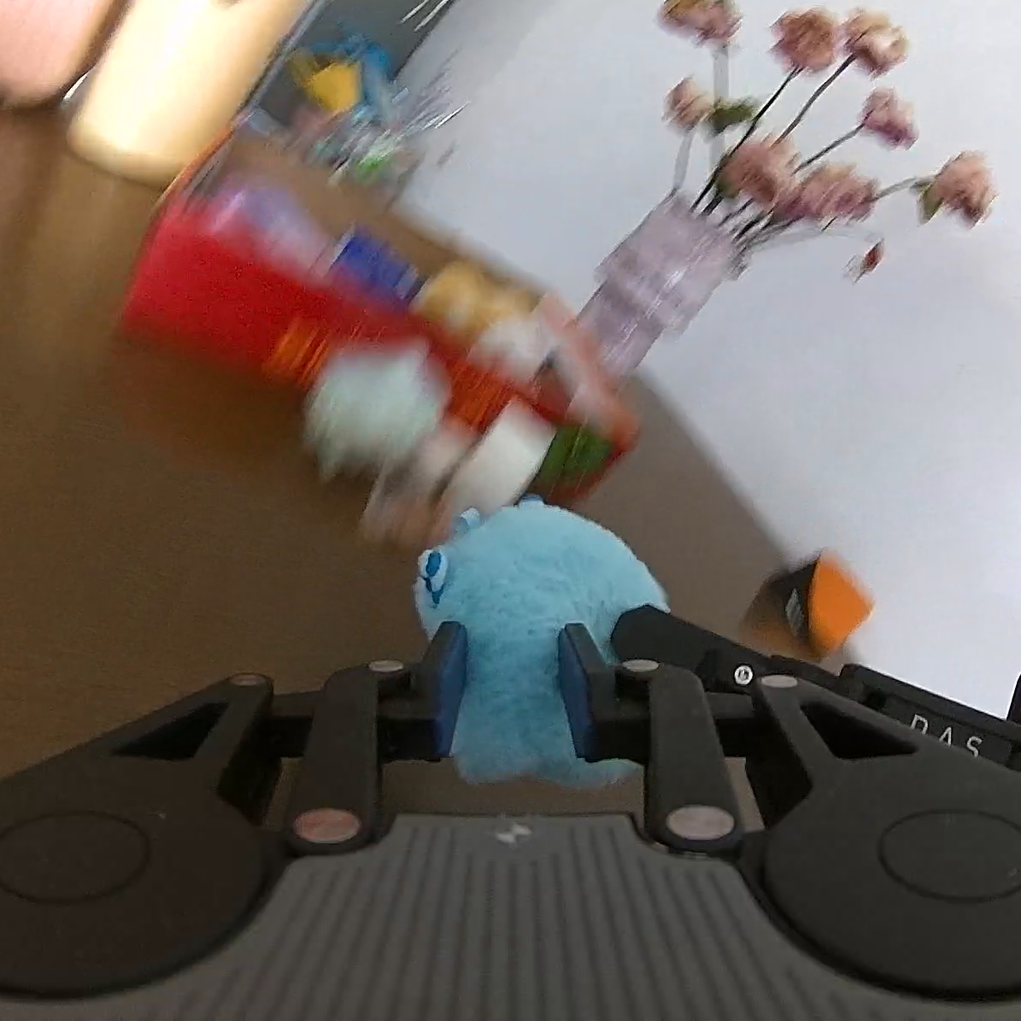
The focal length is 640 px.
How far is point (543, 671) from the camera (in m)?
0.138
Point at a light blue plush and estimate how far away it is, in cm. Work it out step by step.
Location: (522, 572)
Opposite edges: (532, 775), (544, 504)
Apparent size = √((544 - 532)² + (775 - 504)²) = 271 px
True size ≈ 6.8 cm
Depth = focal length · true size / apparent size = 640 · 6.8 / 271 = 16.1 cm
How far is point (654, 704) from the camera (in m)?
0.087
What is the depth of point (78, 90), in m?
0.430
